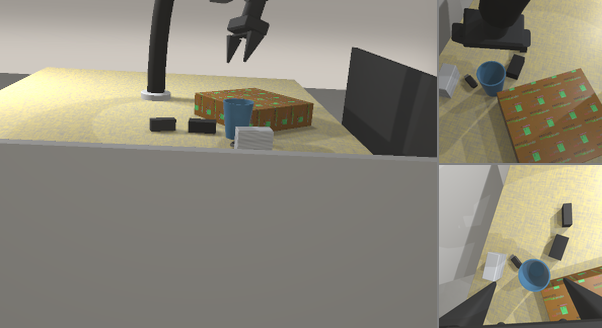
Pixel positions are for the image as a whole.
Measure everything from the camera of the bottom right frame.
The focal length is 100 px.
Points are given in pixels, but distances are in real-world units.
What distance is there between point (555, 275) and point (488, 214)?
2.386ft

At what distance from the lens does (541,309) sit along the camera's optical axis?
0.906ft

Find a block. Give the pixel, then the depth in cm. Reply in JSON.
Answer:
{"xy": [558, 247], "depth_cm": 25.0}

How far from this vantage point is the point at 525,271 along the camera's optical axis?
25.2 cm

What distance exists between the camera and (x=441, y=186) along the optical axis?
461 millimetres

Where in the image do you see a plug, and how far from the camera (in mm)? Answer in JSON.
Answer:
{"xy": [515, 261], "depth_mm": 295}

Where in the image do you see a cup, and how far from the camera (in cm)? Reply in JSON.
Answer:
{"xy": [534, 275], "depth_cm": 28.4}

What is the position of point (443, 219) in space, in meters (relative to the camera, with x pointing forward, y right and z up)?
(0.512, -0.375, 0.135)

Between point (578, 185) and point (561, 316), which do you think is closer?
point (561, 316)

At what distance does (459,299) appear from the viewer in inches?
42.94

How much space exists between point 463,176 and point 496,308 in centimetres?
64.5

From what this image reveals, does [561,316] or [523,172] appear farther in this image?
[523,172]

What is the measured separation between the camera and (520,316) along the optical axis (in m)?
0.290

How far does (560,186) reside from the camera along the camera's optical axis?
11.28 inches

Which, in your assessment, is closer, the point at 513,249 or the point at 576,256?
the point at 576,256

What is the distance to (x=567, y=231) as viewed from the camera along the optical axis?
0.273 meters

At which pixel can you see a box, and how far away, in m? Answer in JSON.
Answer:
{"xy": [598, 281], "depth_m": 0.194}

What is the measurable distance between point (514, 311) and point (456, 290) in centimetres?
109.5

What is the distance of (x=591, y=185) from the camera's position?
264 mm

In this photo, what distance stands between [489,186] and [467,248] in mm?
475

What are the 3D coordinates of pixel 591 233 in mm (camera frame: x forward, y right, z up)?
(256, 200, 38)
